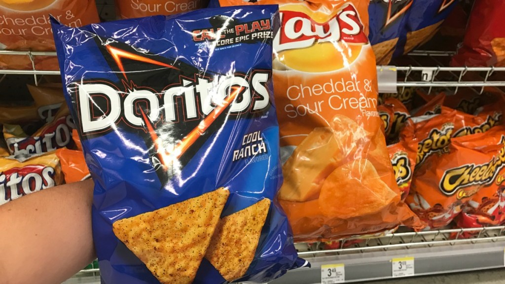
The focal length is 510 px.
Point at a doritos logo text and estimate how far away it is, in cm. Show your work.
Position in the image: (165, 100)
Opposite edges: (78, 109), (267, 91)
Size in the image = sqrt((267 - 78)**2 + (109 - 91)**2) = 190 px
True size ~ 21.6 cm
Depth = focal length * true size / size in the image = 510 * 21.6 / 190 = 58.0 cm
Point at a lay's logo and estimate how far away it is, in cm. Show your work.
Position in the image: (318, 31)
Opposite edges: (276, 34), (362, 25)
Size in the image = sqrt((362 - 276)**2 + (34 - 25)**2) = 86 px
True size ~ 11.7 cm
Depth = focal length * true size / size in the image = 510 * 11.7 / 86 = 69.4 cm
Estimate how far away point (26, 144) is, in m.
0.78
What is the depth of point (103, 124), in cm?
56.4
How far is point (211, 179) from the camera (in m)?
0.57
